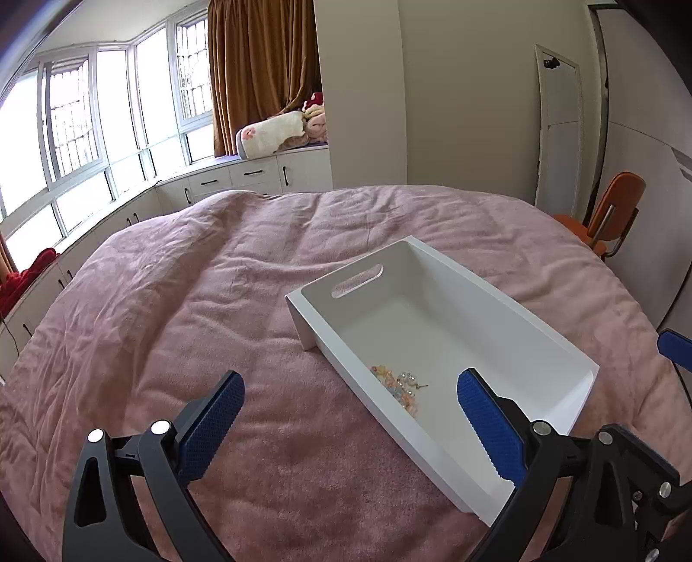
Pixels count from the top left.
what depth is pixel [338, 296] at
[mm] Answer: The camera is 329 mm from pixel [338, 296].
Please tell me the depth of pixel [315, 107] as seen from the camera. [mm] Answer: Close to 1334 mm.
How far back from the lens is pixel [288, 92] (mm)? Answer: I'd say 1496 mm.
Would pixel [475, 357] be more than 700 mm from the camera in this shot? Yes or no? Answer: No
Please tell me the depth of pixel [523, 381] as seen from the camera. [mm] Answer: Roughly 249 mm.
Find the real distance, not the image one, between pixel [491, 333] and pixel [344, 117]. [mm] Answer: They're about 1182 mm apart.
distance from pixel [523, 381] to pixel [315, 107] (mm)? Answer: Around 1729 mm.
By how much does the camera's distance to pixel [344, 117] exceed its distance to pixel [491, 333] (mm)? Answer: Pixel [344, 117] is farther by 761 mm.
